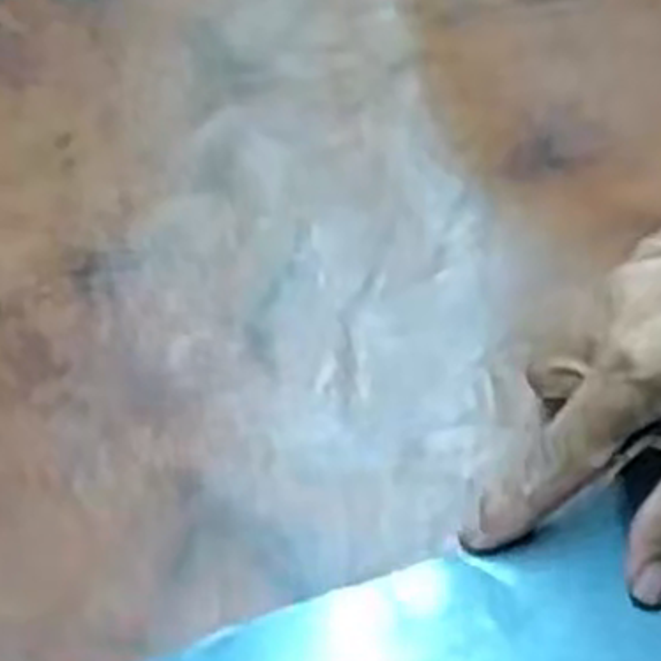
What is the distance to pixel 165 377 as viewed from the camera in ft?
1.594

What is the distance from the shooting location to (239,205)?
522mm

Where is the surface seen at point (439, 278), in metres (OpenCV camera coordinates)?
(0.039, -0.019, 0.492)

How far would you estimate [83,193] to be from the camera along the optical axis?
53.7 centimetres

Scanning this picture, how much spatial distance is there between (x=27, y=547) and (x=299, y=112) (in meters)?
0.200

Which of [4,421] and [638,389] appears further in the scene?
[4,421]

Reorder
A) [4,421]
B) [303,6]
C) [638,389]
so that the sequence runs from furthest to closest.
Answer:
[303,6], [4,421], [638,389]

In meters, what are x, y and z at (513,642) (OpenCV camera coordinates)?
(0.057, 0.097, 0.416)

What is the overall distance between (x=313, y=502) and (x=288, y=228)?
0.114 meters

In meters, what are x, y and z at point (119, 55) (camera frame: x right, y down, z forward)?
(-0.085, -0.112, 0.577)

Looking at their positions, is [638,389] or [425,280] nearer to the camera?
[638,389]

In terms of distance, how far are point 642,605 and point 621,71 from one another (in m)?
0.225

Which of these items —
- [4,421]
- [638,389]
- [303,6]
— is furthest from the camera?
[303,6]

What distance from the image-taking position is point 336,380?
47.6cm

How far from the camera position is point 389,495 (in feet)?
1.479

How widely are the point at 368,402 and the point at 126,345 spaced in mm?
91

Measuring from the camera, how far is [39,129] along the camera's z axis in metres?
0.559

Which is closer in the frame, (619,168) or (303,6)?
(619,168)

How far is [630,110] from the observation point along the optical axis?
0.527 m

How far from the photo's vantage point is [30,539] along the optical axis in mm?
459

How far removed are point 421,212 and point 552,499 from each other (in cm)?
13.9

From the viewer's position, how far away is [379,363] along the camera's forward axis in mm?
479

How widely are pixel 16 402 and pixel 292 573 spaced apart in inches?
4.70
